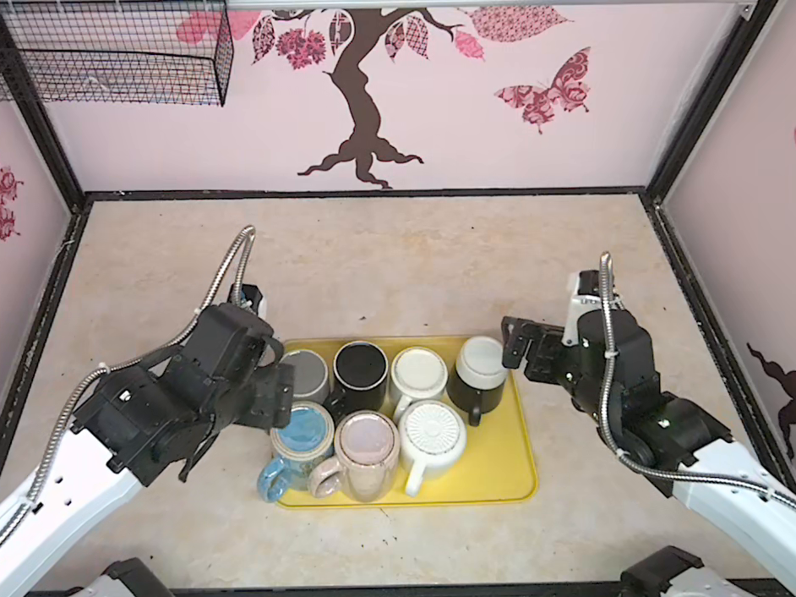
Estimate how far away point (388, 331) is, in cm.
102.2
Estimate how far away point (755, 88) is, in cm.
102.8
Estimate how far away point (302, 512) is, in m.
0.842
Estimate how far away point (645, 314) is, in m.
1.060
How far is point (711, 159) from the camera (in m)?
1.154
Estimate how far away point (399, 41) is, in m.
1.045
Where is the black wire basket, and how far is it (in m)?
(35, 35), 0.966 m
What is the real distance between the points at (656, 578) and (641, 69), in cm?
82.8
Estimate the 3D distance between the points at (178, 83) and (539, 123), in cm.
68.9
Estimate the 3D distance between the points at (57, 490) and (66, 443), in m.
0.035
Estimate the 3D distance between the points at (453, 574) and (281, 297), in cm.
51.1
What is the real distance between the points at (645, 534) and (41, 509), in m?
0.764
